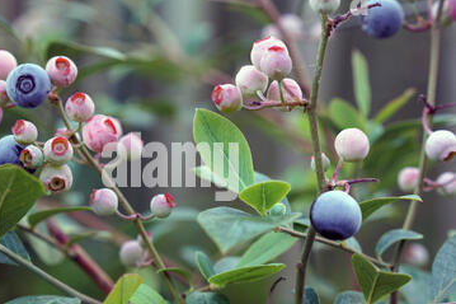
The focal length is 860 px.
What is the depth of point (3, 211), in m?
0.24
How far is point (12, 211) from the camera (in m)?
0.24
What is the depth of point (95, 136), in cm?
25.7
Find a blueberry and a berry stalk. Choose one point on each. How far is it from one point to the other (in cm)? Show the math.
Blueberry: at (335, 215), depth ≈ 21.6 cm
Berry stalk: at (320, 190), depth ≈ 22.6 cm
Offset across the image ≈ 0.7 cm
Depth offset = 22.6 - 21.6 = 1.0 cm
Straight-line distance = sqrt(offset across the image^2 + depth offset^2) = sqrt(0.7^2 + 1.0^2) = 1.2 cm
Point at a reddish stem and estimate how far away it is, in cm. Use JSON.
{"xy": [93, 272], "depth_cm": 32.4}
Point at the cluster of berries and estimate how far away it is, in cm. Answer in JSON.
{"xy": [26, 131], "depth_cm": 24.5}
